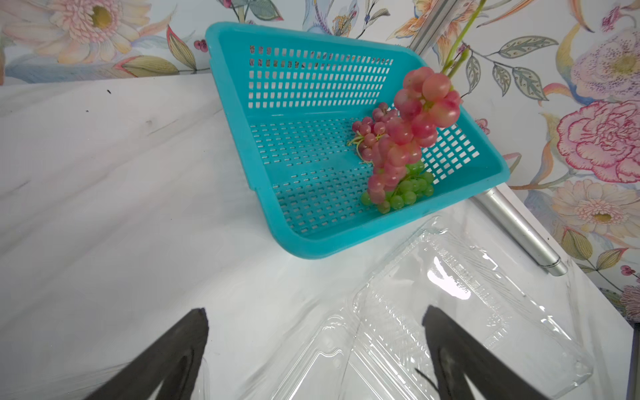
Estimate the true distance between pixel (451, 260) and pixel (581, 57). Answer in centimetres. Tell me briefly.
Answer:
Looks like 43.3 centimetres.
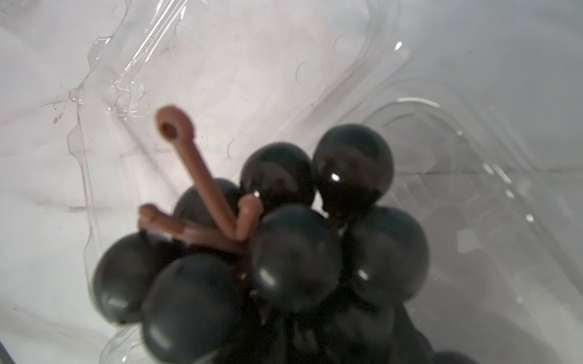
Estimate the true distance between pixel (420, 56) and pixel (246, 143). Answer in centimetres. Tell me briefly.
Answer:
Looks like 9.0 centimetres.
